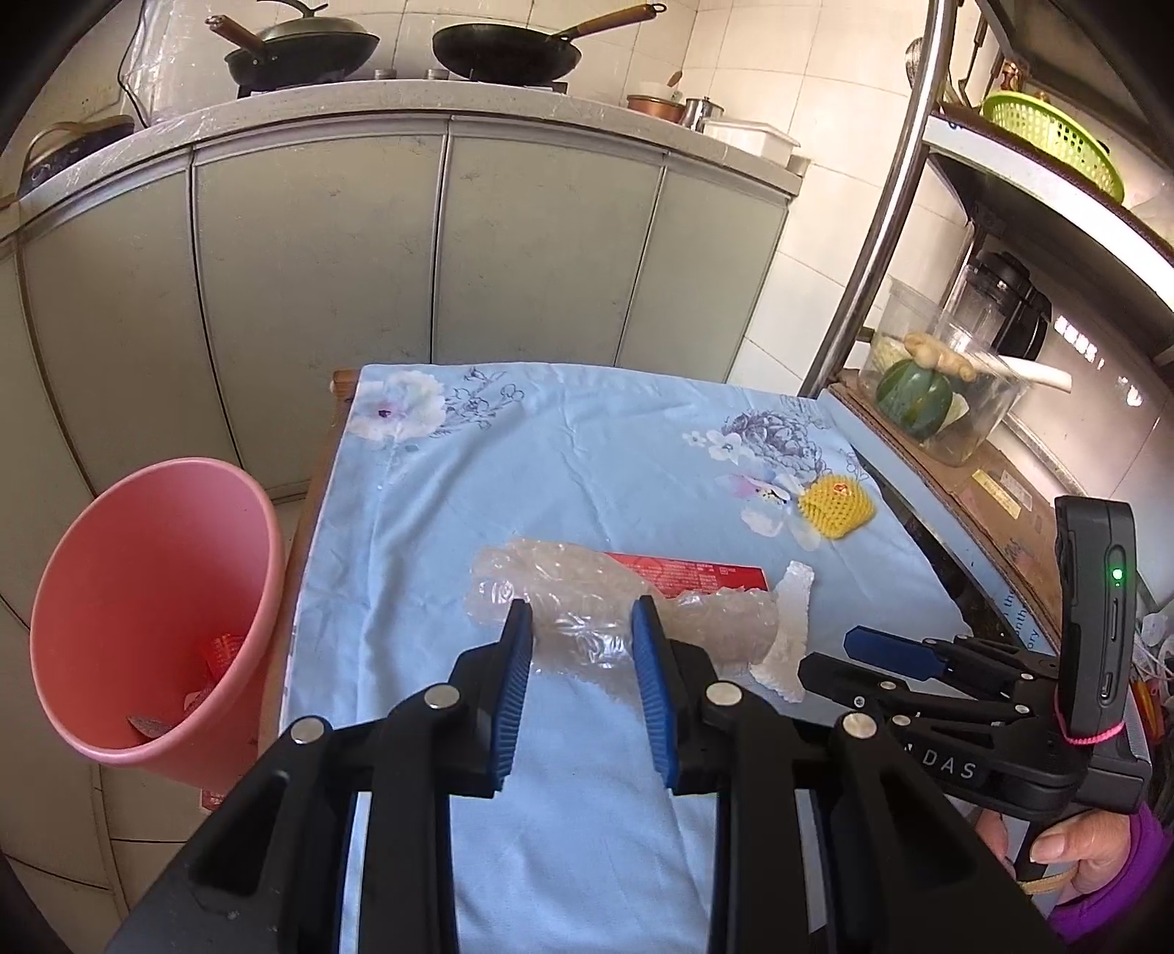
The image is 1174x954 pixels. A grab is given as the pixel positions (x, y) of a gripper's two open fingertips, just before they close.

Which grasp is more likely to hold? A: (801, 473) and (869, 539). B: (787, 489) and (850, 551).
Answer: A

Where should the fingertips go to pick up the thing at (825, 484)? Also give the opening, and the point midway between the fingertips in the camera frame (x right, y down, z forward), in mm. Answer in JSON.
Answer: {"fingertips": [[809, 476], [868, 532]], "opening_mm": 75, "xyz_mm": [221, 4, 351]}

